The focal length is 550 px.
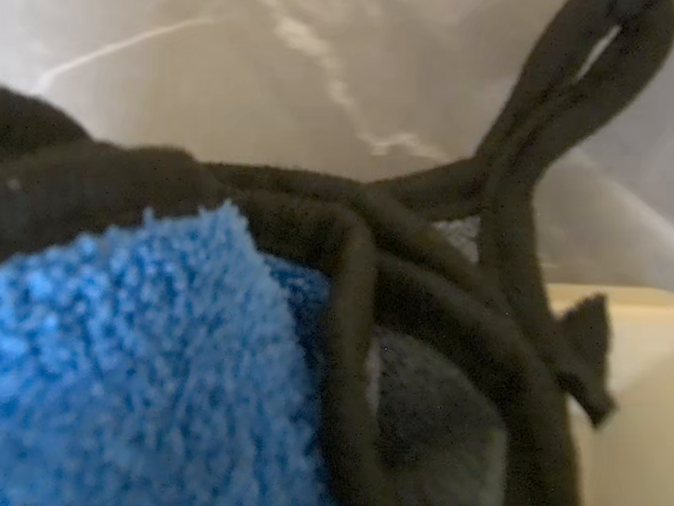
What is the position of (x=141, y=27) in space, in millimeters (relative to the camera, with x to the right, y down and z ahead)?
(-41, -45, 106)

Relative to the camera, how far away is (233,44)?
10.7 centimetres

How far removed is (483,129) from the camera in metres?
0.109

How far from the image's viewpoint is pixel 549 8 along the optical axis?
0.107m

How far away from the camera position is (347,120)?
10.8 centimetres

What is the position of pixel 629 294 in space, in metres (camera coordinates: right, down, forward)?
(0.047, 0.005, 0.109)

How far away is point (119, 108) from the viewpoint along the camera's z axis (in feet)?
0.351

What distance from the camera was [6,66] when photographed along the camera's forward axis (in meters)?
0.106

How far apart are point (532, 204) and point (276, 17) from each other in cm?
5.6

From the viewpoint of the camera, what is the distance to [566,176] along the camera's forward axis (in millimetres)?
110

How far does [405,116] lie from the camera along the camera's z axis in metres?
0.108

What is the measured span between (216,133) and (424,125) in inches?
1.58

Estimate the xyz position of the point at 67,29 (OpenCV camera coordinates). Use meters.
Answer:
(-0.058, -0.045, 0.106)

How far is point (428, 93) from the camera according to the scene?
0.108 meters
